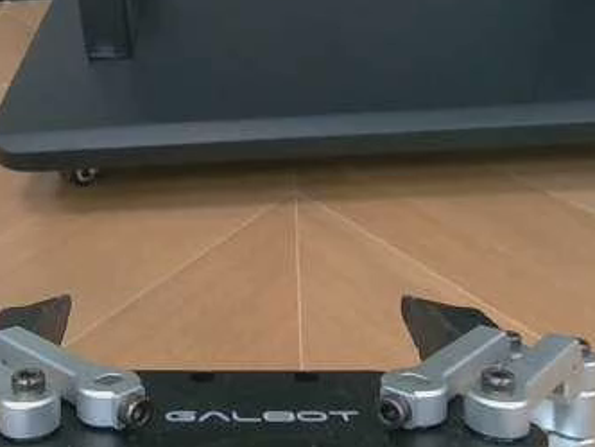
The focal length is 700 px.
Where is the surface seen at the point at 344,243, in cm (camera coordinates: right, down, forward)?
(3.6, 1.4, 57.3)

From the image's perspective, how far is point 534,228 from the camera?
0.58 meters

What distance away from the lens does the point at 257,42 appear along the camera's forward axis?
2.096 feet

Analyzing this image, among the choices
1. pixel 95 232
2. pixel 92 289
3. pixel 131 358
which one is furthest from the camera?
pixel 95 232

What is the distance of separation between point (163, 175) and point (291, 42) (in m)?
0.17

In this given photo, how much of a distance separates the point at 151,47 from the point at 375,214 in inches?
10.09

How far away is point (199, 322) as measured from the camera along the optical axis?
0.51m

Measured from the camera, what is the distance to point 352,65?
1.990 feet

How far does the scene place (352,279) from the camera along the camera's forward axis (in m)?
0.55

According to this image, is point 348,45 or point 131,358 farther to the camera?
point 348,45

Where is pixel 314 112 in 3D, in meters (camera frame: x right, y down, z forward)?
(0.013, -0.089, 0.556)

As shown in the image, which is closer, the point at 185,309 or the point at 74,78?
the point at 185,309

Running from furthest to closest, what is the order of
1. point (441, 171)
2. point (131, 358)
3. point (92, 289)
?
point (441, 171) → point (92, 289) → point (131, 358)

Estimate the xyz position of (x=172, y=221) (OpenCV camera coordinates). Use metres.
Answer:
(-0.106, -0.002, 0.592)

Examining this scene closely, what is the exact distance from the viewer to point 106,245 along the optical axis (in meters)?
0.57

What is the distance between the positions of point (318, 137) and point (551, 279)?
198mm

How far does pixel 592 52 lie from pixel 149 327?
42.8cm

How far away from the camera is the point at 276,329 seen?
51.1 cm

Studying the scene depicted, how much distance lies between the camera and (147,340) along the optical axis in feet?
1.65

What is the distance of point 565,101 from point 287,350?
28.7cm

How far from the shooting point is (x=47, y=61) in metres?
0.62

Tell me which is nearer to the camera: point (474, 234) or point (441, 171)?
point (474, 234)

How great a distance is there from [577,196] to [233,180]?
287mm
